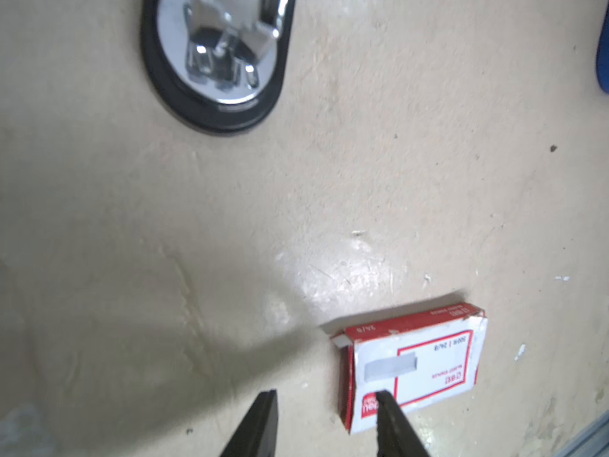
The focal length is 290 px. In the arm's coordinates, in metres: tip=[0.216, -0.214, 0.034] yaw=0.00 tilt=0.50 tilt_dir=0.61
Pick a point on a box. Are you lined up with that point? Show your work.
Box: pixel (416, 364)
Where the gripper would land: (297, 369)
Offset right in the picture: about 0.051 m
Offset up in the picture: about -0.006 m
Picture right, in the arm's axes = (cos(yaw), sin(yaw)) = (cos(0.00), sin(0.00)) = (1.000, 0.000)
Picture up, in the arm's axes = (-sin(yaw), cos(yaw)) = (0.000, 1.000)
Move = offset right * picture right + offset up * picture up = 0.051 * (1.000, 0.000) + (-0.006) * (0.000, 1.000) = (0.051, -0.006) m
New position = tip + move = (0.216, -0.214) + (0.051, -0.006) = (0.267, -0.220) m
Length of the move = sqrt(0.051^2 + (-0.006)^2) = 0.051 m
Lined up (within 0.02 m)? 0.051 >= 0.02, so no
